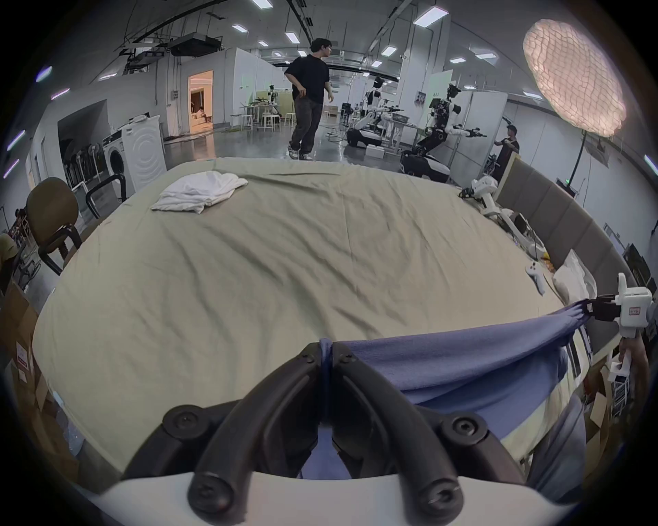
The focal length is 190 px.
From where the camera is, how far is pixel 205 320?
9.54 inches

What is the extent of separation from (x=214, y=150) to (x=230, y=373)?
13.158 ft

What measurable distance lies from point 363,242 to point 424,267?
0.145 m

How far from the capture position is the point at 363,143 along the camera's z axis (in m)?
3.273

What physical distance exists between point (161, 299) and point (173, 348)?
0.099 metres

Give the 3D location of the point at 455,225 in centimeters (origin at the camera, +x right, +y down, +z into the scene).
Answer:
(42.8, -12.8, 56.2)

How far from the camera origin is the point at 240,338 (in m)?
0.235

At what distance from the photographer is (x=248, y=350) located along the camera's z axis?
0.741ft

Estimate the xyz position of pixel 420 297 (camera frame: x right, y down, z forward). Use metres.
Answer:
(0.166, 0.061, 0.327)

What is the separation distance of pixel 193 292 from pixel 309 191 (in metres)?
0.431

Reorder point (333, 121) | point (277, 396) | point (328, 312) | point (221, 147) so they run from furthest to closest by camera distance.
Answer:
point (333, 121), point (221, 147), point (328, 312), point (277, 396)

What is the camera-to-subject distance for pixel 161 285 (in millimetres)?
265

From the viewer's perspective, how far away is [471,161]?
2.224 m

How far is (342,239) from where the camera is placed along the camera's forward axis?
411 millimetres

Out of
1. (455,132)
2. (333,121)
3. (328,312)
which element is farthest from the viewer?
(333,121)

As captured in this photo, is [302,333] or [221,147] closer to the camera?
[302,333]

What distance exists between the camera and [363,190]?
0.626m

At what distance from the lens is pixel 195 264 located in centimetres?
31.2

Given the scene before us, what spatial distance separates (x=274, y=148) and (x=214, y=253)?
3.330m

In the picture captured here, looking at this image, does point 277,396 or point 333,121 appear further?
point 333,121

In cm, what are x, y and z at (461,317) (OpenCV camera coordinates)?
(24.6, 10.2, 30.2)

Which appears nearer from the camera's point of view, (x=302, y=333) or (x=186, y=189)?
(x=302, y=333)

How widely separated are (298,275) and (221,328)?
0.150 m
